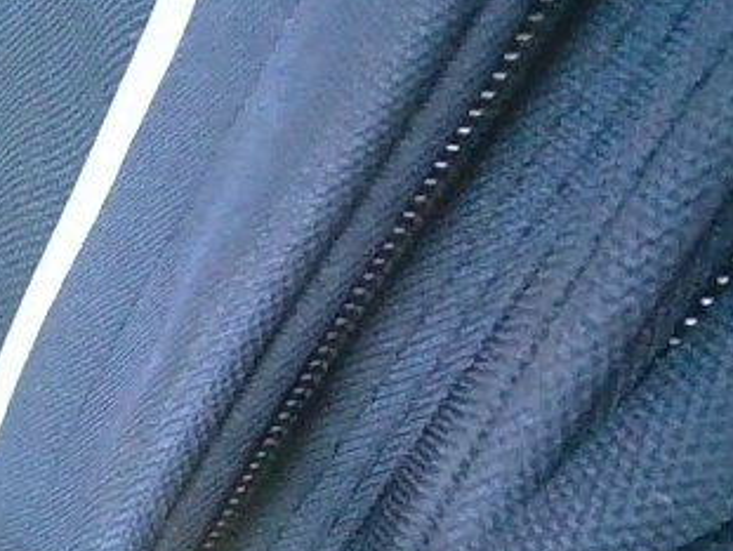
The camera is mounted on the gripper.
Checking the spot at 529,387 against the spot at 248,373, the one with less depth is the spot at 529,387.
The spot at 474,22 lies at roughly 7.6cm from the camera.
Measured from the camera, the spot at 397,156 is 8.0cm away.
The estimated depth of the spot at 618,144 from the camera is 6.9cm.
